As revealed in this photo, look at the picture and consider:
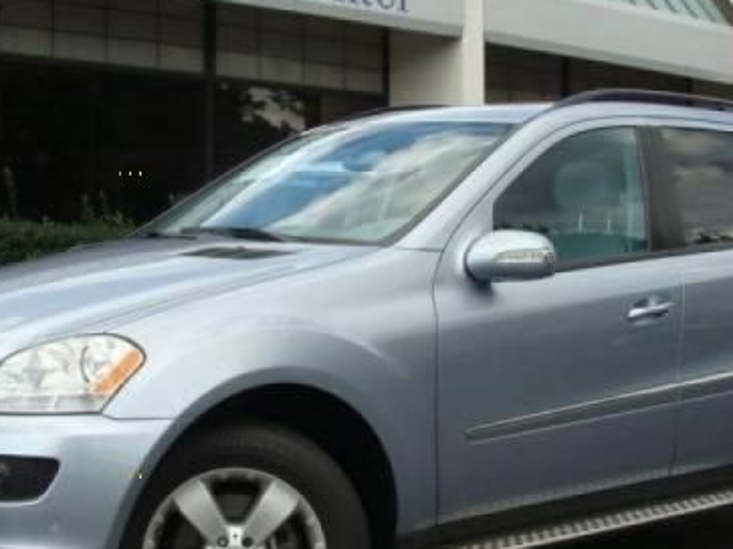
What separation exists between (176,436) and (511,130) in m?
1.80

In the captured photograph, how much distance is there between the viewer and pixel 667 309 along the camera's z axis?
187 inches

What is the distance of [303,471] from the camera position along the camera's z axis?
3.77 m

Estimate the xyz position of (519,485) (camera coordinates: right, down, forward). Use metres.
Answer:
(0.50, 0.69, 4.28)

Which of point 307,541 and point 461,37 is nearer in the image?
point 307,541

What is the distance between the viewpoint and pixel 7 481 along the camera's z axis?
11.4 ft

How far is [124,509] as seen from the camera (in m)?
3.49

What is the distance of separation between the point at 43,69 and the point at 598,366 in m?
11.1

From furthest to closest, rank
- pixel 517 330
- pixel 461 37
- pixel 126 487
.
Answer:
pixel 461 37, pixel 517 330, pixel 126 487

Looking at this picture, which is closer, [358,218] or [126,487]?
[126,487]

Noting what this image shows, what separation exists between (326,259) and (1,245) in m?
7.82

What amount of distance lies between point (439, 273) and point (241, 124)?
485 inches

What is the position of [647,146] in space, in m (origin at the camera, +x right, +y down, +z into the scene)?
(1.09, -0.50, 5.06)

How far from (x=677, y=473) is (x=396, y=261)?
56.9 inches

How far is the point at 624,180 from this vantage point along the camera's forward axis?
494 centimetres

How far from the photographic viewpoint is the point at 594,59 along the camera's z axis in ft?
62.5

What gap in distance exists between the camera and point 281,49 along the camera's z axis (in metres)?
16.6

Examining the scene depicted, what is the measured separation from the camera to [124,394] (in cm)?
354

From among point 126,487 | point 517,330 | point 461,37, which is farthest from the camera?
point 461,37

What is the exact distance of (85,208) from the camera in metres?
13.4

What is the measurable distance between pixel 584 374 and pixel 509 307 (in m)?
0.39

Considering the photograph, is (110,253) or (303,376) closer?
(303,376)

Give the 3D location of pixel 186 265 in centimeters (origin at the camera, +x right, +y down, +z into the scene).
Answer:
(-57, -3, 410)
